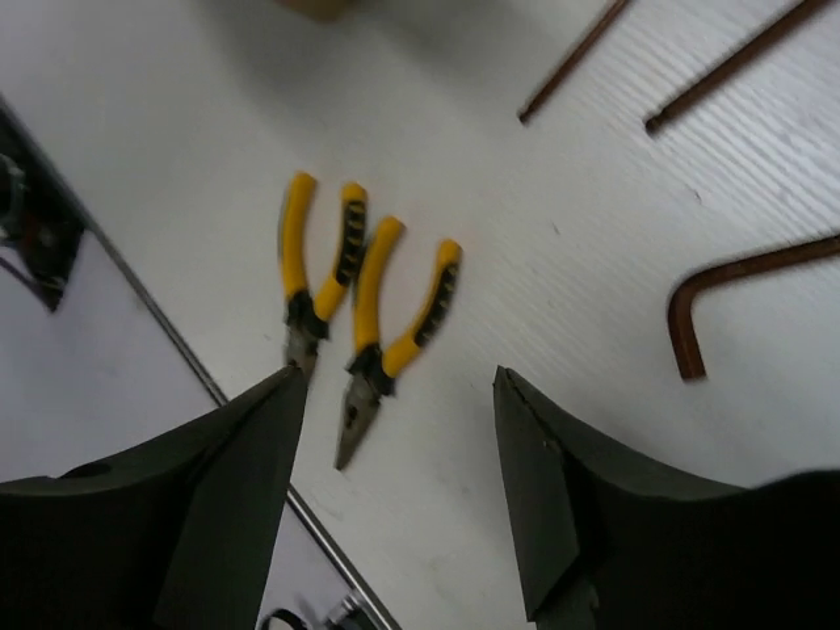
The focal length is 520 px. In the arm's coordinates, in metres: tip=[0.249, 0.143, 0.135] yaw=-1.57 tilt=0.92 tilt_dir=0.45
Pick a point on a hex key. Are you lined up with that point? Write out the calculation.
Hex key: at (736, 269)
Spot straight below the gripper: (533, 338)
Gap right in the image ≈ 0.086 m
Gap up in the image ≈ 0.035 m
Image right, in the arm's axes = (cos(yaw), sin(yaw)) = (cos(-1.57), sin(-1.57)) = (0.001, -1.000)
Image up, in the arm's axes = (-sin(yaw), cos(yaw)) = (1.000, 0.001)
Move = gap right × image right + gap up × image up = 0.086 × (0.001, -1.000) + 0.035 × (1.000, 0.001) = (0.035, -0.086) m
Target = tip + move = (0.249, 0.143) + (0.035, -0.086) = (0.284, 0.057) m
Distance to move = √(0.035² + (-0.086)²) = 0.093 m
Lined up (within 0.02 m)? 0.093 ≥ 0.02, so no
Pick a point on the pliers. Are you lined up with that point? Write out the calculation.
Pliers: at (374, 368)
Spot straight below the gripper: (533, 338)
Gap right in the image ≈ -0.092 m
Gap up in the image ≈ -0.022 m
Image right, in the arm's axes = (cos(yaw), sin(yaw)) = (cos(-1.57), sin(-1.57)) = (0.001, -1.000)
Image up, in the arm's axes = (-sin(yaw), cos(yaw)) = (1.000, 0.001)
Move = gap right × image right + gap up × image up = -0.092 × (0.001, -1.000) + (-0.022) × (1.000, 0.001) = (-0.022, 0.092) m
Target = tip + move = (0.249, 0.143) + (-0.022, 0.092) = (0.227, 0.235) m
Distance to move = √((-0.022)² + 0.092²) = 0.095 m
Lined up (within 0.02 m)? 0.095 ≥ 0.02, so no
